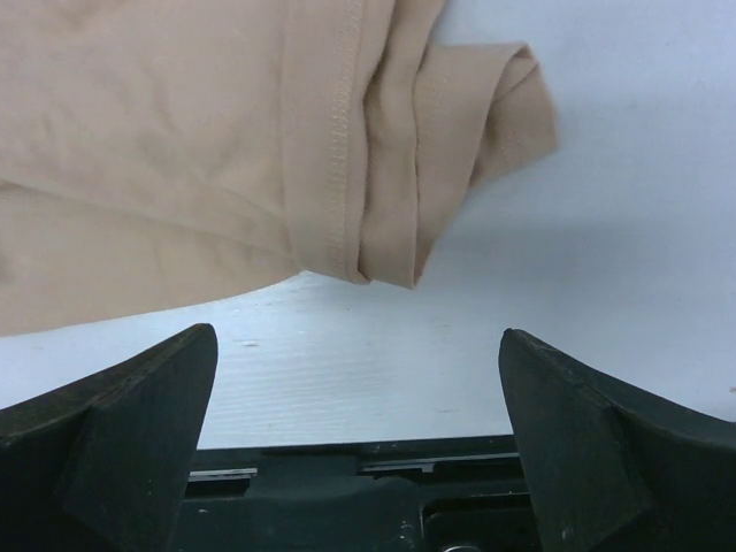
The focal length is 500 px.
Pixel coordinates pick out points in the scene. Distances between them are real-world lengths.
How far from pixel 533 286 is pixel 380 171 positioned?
0.08 metres

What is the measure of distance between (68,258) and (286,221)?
0.10m

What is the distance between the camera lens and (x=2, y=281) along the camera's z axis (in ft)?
0.69

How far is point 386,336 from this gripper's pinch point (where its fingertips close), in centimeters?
7.0

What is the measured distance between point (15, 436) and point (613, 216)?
204mm

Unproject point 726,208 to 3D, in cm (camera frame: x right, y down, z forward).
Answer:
(14.4, -2.7, 19.9)

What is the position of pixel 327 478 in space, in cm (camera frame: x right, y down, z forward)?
(-2.0, 9.9, 24.3)

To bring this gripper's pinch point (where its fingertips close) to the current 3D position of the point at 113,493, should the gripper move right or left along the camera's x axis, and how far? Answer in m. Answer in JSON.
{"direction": "left", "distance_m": 0.041}

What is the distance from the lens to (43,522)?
0.07 m

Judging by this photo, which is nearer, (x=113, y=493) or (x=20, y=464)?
(x=20, y=464)

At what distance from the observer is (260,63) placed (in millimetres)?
184

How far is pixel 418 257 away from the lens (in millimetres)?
205

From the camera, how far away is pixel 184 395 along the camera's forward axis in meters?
0.12

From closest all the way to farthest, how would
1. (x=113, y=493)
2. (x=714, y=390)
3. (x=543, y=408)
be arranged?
(x=113, y=493) → (x=543, y=408) → (x=714, y=390)

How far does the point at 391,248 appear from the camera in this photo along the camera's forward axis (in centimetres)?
20.4

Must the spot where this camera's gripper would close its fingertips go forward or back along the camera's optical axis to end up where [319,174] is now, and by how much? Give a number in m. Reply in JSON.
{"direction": "forward", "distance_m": 0.046}

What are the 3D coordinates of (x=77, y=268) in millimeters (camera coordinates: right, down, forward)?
(-123, -3, 210)

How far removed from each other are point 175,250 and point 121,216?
2.5cm

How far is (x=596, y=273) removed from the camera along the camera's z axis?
0.683 feet

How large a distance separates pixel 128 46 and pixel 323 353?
0.14m

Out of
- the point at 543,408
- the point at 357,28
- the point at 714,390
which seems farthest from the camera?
the point at 714,390

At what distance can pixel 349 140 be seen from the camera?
19.2cm

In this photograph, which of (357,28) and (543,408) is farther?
(357,28)

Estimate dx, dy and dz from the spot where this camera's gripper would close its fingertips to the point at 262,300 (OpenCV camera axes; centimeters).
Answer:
(-4.1, -0.7, 6.4)

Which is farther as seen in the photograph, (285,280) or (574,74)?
(285,280)

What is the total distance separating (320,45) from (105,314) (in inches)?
5.68

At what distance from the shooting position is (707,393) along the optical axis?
226mm
